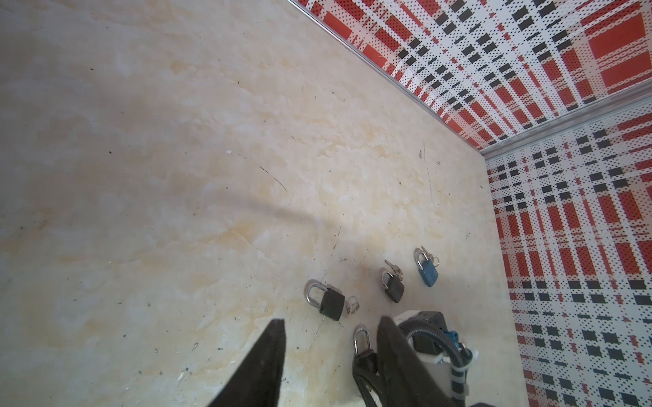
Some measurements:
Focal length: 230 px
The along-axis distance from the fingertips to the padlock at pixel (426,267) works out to 277 millimetres.
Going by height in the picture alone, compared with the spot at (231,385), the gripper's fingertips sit higher.
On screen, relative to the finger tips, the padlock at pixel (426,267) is higher.
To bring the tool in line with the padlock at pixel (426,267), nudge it right.
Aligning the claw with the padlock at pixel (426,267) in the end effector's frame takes 188 millimetres to the right and 217 millimetres down.
